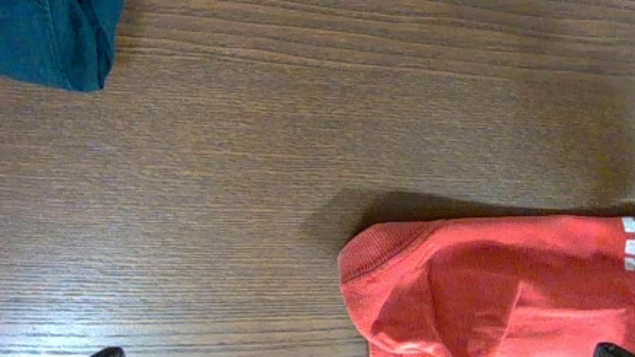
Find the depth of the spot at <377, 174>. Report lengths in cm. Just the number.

24.4

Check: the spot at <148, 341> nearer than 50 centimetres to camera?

Yes

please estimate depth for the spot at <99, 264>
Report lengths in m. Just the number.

0.257

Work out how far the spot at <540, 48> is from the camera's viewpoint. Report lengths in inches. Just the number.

8.9

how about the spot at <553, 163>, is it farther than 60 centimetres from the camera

No

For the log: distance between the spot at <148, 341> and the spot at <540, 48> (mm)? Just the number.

261

